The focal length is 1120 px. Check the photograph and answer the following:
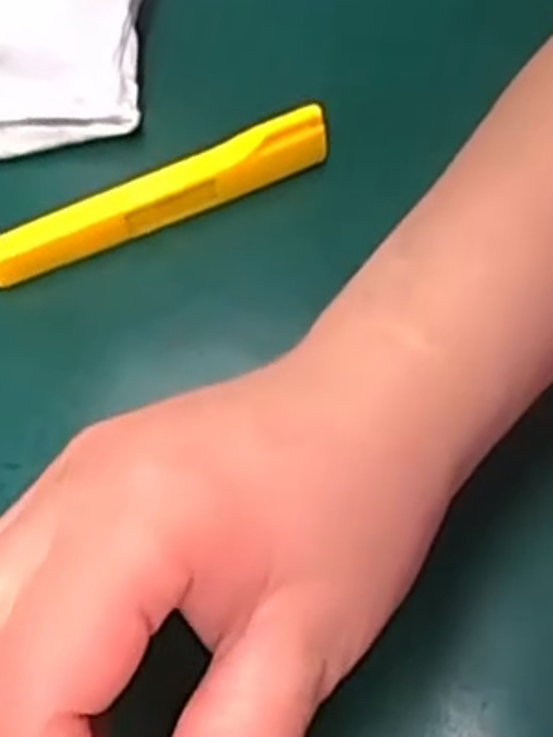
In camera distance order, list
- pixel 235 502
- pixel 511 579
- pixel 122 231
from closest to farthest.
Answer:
pixel 235 502
pixel 511 579
pixel 122 231

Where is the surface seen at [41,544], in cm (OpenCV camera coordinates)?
(-4.3, 3.2, 20.4)

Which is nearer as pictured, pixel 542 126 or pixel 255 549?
pixel 255 549

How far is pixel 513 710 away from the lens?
273 millimetres

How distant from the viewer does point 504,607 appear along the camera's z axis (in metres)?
0.28

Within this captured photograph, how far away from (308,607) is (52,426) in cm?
13.0

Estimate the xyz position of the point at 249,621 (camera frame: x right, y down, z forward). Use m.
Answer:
(-0.005, 0.047, 0.212)

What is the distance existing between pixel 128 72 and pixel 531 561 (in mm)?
203

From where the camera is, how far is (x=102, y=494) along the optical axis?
7.98 inches

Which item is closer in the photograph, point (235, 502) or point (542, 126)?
point (235, 502)

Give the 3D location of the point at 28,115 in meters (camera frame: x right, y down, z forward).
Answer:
(-0.082, -0.084, 0.364)

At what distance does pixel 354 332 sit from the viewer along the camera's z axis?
0.25 metres

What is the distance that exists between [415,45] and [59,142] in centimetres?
28.4

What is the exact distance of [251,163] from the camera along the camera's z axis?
35.0 centimetres

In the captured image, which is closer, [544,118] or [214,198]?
[544,118]

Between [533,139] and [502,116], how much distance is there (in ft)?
0.07

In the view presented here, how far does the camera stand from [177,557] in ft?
0.65

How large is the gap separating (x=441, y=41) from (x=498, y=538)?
0.37 metres

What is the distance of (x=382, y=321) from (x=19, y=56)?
7.06 inches

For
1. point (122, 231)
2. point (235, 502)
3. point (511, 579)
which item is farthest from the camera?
point (122, 231)

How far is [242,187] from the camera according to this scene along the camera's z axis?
1.168 feet

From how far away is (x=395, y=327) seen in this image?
24.9cm

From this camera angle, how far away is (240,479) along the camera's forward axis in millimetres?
204
